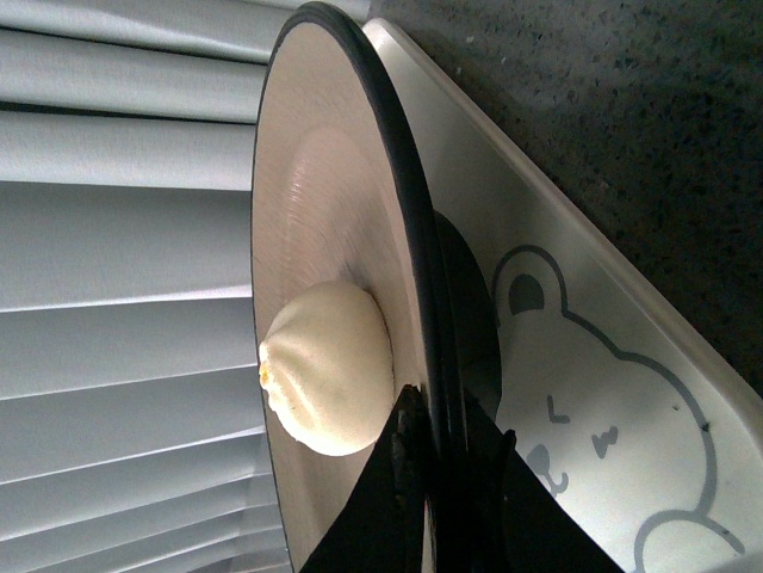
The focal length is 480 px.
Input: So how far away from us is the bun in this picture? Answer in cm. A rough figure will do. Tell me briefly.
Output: About 15 centimeters.
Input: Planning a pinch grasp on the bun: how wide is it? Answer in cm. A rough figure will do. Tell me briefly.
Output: About 5 centimeters across.
